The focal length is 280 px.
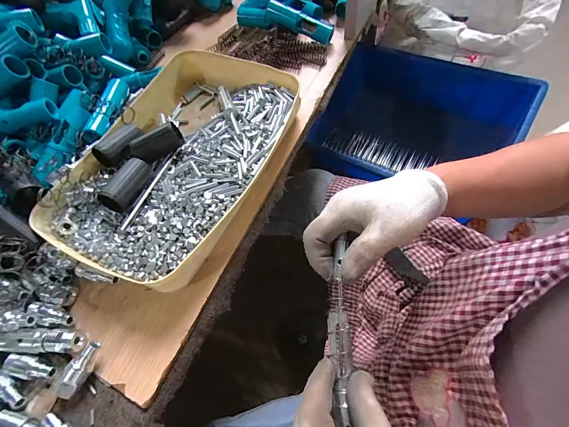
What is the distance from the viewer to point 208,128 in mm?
419

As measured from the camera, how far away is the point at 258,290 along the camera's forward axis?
922 mm

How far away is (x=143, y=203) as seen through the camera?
33.7cm

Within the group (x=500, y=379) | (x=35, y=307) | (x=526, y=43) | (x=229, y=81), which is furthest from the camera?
(x=526, y=43)

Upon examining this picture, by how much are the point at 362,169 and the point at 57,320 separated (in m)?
0.54

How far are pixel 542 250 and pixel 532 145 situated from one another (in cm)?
16.7

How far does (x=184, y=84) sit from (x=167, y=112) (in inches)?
2.43

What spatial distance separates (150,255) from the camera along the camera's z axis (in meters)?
0.29

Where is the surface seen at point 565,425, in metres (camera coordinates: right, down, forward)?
(0.147, 0.111, 0.149)

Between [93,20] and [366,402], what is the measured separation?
64.2 centimetres

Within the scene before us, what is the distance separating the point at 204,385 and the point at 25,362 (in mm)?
539

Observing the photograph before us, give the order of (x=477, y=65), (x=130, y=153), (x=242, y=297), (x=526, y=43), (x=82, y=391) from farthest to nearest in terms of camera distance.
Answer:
(x=242, y=297), (x=477, y=65), (x=526, y=43), (x=130, y=153), (x=82, y=391)

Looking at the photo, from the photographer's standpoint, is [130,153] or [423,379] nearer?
[423,379]

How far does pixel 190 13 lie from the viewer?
22.23 inches

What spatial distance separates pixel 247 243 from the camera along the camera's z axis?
0.34m

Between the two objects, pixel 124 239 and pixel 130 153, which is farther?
pixel 130 153

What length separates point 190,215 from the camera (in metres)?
0.32

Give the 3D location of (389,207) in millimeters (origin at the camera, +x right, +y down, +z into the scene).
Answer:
(86, -5, 232)

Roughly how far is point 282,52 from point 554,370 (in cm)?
50.6

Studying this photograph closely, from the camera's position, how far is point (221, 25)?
1.922 ft

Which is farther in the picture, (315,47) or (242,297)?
(242,297)

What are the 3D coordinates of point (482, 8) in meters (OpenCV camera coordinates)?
(0.579, -0.599, 0.830)

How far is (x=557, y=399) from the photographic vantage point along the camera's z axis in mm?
156
